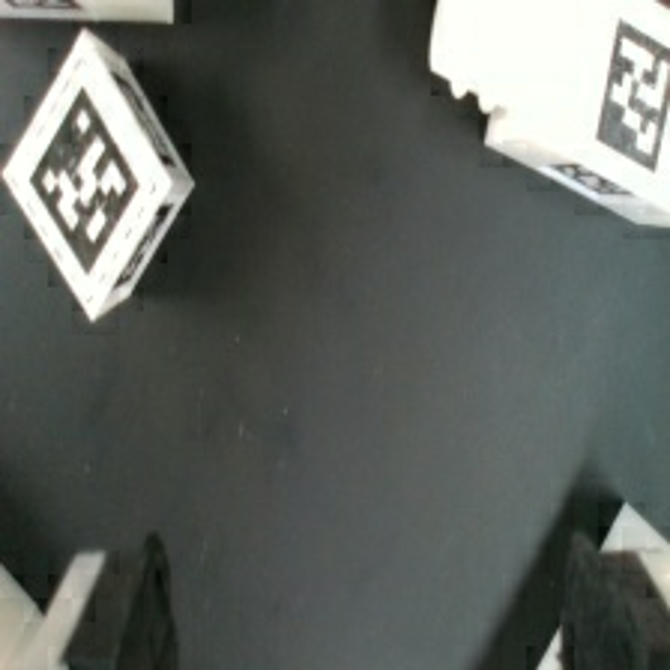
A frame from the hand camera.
<question>what depth is the spot at pixel x=498, y=384 at</question>
<answer>Roughly 6.7 in</answer>
<question>I want to know how far the table at x=330, y=375 is from the camera.</question>
<answer>Roughly 6.5 in</answer>
<question>please estimate depth for the spot at pixel x=438, y=166</question>
<answer>Roughly 6.4 in</answer>
<question>What's the camera's distance to the spot at pixel x=647, y=489?</question>
<answer>Roughly 7.1 in</answer>
<question>What distance is the spot at pixel x=653, y=115 from the camera at?</question>
<answer>Roughly 5.5 in</answer>
<question>Let me know the depth of the spot at pixel x=354, y=195.</question>
<answer>Roughly 6.3 in</answer>
